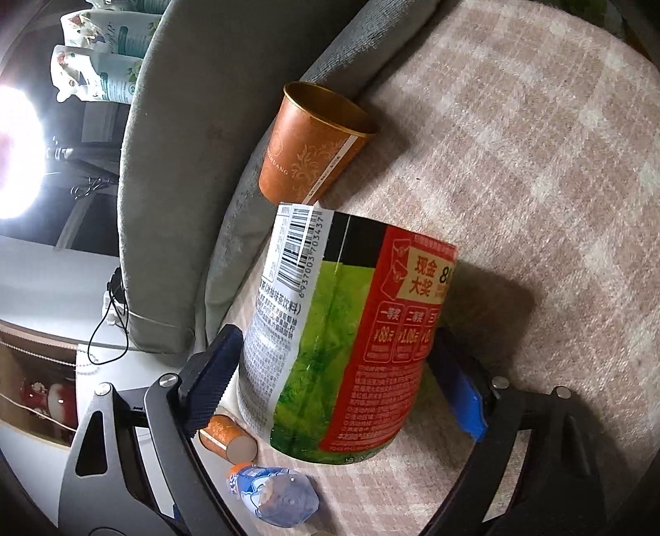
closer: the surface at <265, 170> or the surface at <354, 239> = The surface at <354, 239>
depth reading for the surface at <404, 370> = 74 millimetres
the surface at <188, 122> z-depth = 190 millimetres
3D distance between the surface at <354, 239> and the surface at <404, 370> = 45 millimetres
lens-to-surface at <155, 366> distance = 525 millimetres
